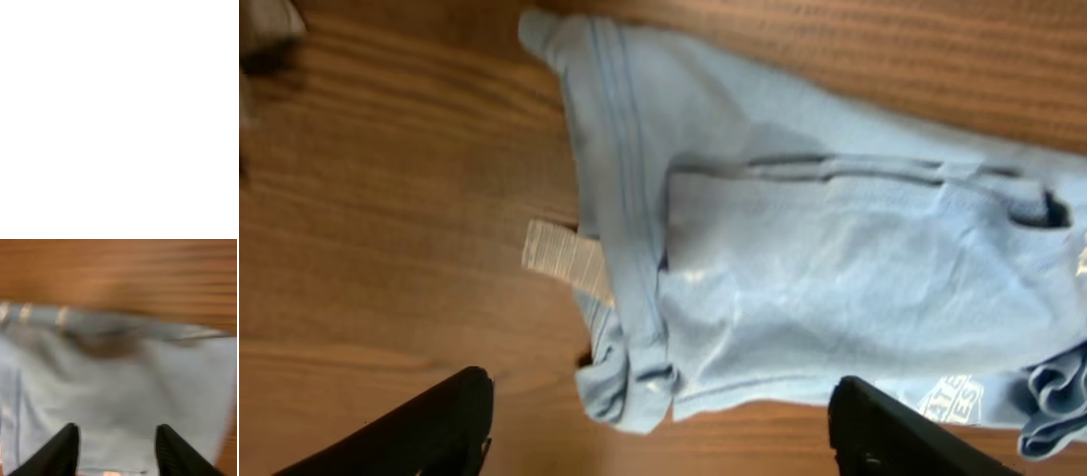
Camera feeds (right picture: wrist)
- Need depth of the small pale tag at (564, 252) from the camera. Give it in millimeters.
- It's 198 millimeters away.
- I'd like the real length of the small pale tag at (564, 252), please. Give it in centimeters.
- Around 4.0 centimeters, longest side.
